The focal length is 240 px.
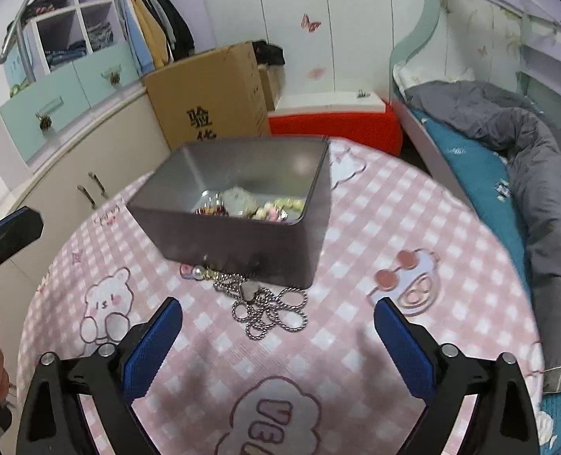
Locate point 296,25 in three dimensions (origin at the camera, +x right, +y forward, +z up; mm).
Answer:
(100, 1111, 1243)

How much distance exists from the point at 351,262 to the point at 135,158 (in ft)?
3.324

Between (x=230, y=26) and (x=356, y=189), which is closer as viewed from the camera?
(x=356, y=189)

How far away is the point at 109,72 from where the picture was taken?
70.5 cm

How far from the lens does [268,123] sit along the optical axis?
1261 mm

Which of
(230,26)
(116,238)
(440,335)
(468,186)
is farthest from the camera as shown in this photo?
(230,26)

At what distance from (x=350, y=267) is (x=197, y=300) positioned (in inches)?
4.71

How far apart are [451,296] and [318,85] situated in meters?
1.612

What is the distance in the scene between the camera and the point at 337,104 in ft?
4.034

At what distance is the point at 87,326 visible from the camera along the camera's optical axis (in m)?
0.166

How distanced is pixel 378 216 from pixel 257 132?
92.8cm

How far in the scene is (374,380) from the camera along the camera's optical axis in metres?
0.117

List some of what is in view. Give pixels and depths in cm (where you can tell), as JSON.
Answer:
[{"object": "grey metal tin", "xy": [239, 243], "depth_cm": 14.8}, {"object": "round table", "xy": [396, 231], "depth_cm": 18.9}, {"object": "silver ball-chain necklace", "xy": [270, 310]}]

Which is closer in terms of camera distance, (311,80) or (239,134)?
(239,134)

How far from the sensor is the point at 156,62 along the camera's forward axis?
89.1 cm

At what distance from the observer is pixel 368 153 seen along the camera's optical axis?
0.264 m

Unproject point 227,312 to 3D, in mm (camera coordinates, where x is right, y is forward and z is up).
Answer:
(-38, 165, -61)

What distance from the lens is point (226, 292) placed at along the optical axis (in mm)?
177
